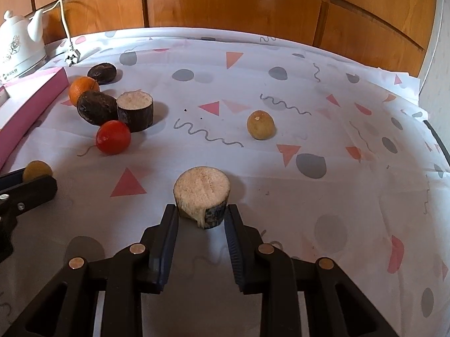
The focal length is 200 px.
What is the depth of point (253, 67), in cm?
27.5
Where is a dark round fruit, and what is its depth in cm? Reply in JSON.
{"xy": [97, 109], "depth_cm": 17.4}
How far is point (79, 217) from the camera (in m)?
0.120
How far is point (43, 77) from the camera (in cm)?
23.9
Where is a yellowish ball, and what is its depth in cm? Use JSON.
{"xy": [36, 168], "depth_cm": 11.4}
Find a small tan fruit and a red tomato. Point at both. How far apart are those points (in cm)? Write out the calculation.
Small tan fruit: at (261, 126), depth ≈ 17.5 cm
Red tomato: at (114, 137), depth ≈ 15.5 cm
Offset across the image ≈ 12.5 cm
Depth offset = 17.5 − 15.5 = 2.0 cm
Total distance = √(offset across the image² + depth offset²) = √(12.5² + 2.0²) = 12.7 cm
